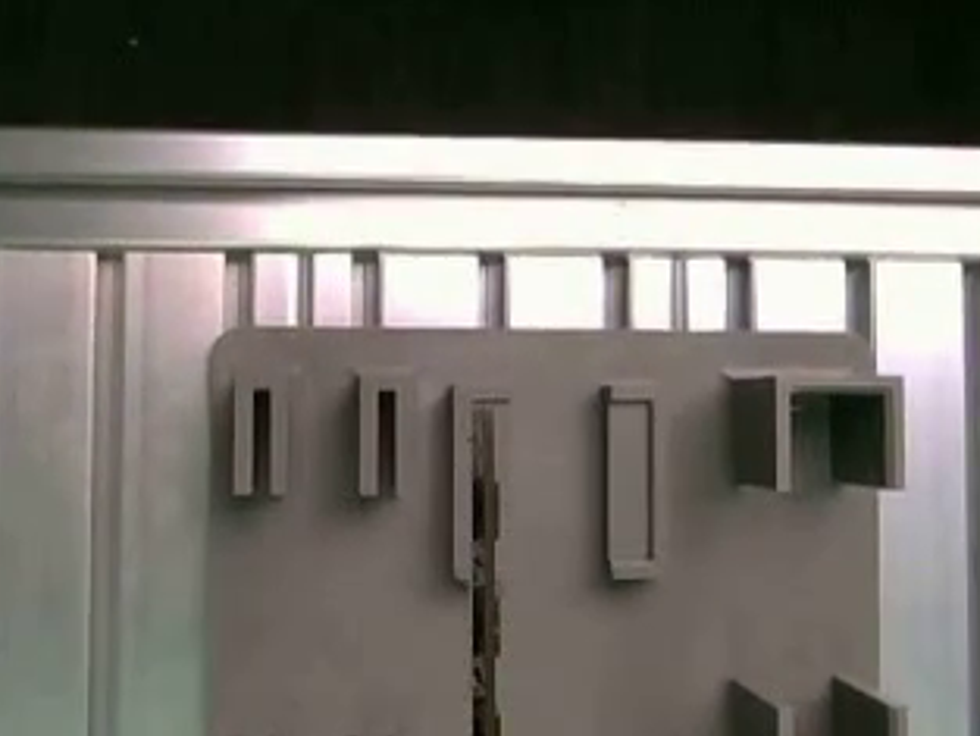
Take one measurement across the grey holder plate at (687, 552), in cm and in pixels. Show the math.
True span ~ 20.6 cm
Edges: (211, 648), (878, 642)
Apparent span = sqrt((878 - 211)**2 + (648 - 642)**2) = 667 px
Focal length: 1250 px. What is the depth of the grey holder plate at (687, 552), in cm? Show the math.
Distance = focal length * true span / apparent span = 1250 * 20.6 / 667 = 38.6 cm
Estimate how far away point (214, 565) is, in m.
0.376
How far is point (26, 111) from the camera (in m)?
1.175
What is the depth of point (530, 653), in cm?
37.9
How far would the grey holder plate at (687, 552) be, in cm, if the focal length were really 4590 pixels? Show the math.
Distance = focal length * true span / apparent span = 4590 * 20.6 / 667 = 141.8 cm
